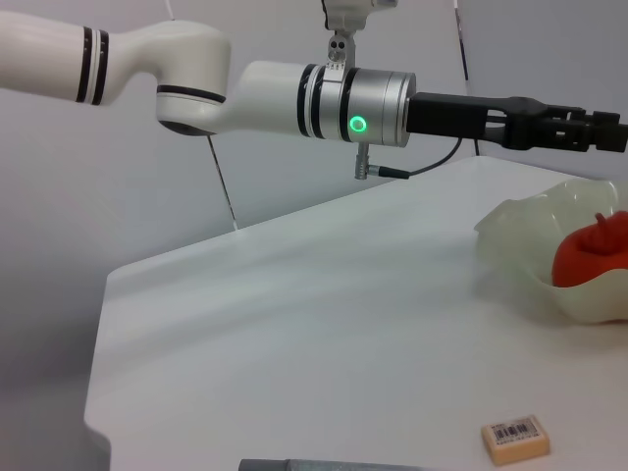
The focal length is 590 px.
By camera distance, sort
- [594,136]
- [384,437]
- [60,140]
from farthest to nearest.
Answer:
[60,140] > [594,136] > [384,437]

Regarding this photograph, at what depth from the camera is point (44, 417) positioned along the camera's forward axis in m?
0.90

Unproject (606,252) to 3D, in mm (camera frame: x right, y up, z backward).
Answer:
(204, -11, -427)

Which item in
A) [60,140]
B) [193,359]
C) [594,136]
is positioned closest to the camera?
[594,136]

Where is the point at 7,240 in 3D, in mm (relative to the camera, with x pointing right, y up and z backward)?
(-426, -6, -817)

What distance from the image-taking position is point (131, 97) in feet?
2.67

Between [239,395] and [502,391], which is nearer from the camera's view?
[502,391]

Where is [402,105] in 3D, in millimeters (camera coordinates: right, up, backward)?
(61, 98, -442)

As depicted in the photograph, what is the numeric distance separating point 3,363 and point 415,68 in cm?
73.9

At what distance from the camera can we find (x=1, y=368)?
0.86 m

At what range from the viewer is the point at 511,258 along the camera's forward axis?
50.4cm

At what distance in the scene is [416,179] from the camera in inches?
35.62

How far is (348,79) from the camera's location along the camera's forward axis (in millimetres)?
455

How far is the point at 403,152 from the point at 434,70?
12.9 centimetres

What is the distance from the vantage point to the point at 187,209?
34.34 inches

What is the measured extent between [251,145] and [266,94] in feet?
1.34

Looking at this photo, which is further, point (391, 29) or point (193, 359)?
point (391, 29)

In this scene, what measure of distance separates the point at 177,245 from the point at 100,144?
0.18m

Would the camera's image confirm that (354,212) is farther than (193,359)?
Yes

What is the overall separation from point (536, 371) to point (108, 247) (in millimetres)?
645

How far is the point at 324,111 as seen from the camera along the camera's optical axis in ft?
1.50

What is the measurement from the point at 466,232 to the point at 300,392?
307 millimetres

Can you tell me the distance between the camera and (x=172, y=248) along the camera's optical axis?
88.4 centimetres
